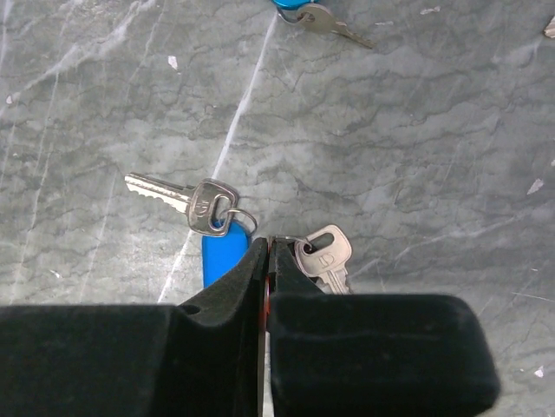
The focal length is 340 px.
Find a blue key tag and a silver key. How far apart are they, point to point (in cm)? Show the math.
Blue key tag: pixel (222, 252), depth: about 15.8 cm
Silver key: pixel (316, 19), depth: about 12.9 cm
Gap across the image: about 10.1 cm
Depth gap = 15.8 - 12.9 = 2.9 cm
Total distance = sqrt(gap across the image^2 + depth gap^2) = sqrt(10.1^2 + 2.9^2) = 10.5 cm
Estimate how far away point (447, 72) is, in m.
0.134
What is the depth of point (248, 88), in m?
0.142
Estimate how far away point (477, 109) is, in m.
0.136
